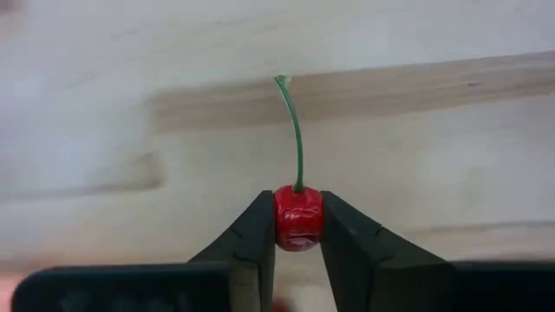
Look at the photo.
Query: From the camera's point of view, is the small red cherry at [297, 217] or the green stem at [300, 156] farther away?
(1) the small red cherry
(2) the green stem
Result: (2)
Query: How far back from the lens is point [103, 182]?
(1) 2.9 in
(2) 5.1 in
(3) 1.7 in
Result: (2)
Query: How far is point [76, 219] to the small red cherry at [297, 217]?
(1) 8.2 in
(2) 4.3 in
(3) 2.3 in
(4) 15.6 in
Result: (2)
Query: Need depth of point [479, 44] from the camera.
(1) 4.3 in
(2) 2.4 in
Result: (1)
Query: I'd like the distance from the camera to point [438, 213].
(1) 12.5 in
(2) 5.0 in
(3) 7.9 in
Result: (2)
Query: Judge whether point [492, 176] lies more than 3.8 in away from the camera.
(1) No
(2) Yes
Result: (2)
